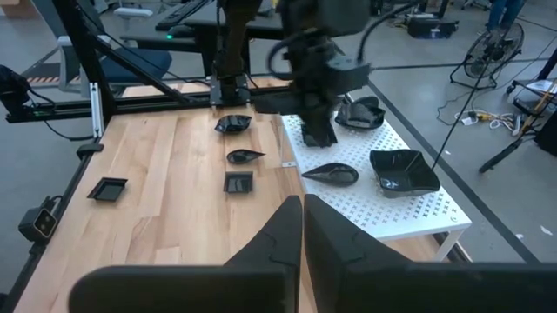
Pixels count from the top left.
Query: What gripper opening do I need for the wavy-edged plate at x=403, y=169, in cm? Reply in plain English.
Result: The wavy-edged plate at x=403, y=169: about 8.3 cm.
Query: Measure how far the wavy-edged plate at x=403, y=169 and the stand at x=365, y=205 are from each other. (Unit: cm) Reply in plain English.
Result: Best guess: 8.8 cm.
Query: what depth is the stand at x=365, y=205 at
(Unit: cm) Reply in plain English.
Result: Estimated at 42.1 cm.
